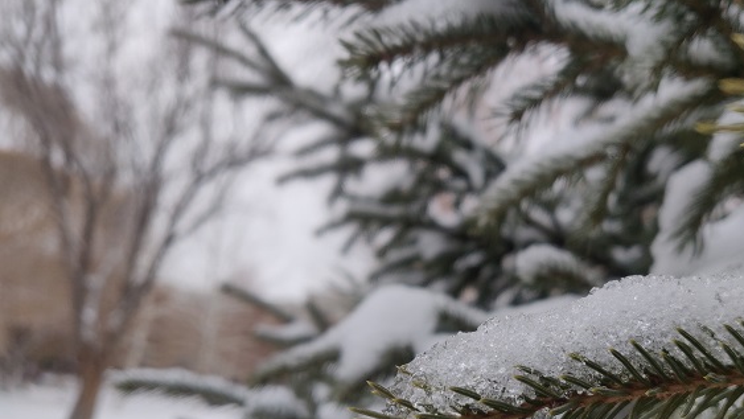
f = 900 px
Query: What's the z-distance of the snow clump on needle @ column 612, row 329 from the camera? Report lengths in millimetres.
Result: 221 mm
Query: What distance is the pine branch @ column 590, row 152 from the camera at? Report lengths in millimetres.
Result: 404 mm
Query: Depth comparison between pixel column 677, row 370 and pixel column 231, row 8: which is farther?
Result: pixel column 231, row 8
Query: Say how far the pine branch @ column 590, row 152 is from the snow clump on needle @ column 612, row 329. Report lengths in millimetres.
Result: 197 mm
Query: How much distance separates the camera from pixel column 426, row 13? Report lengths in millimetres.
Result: 375 mm
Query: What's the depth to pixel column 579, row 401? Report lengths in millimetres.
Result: 216 mm
